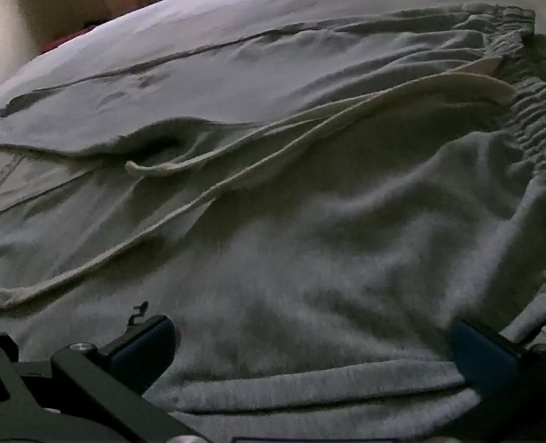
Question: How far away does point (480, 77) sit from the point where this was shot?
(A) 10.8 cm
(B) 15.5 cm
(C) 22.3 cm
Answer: (C)

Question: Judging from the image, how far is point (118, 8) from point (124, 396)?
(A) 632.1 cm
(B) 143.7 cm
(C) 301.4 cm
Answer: (C)

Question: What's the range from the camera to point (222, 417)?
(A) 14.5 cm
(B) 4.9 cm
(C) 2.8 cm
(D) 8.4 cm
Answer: (A)

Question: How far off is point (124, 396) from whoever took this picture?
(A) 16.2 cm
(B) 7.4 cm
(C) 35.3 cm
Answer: (B)

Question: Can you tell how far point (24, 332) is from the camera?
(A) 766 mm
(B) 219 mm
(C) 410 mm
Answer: (B)

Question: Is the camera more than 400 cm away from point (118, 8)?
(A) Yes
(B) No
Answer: (B)

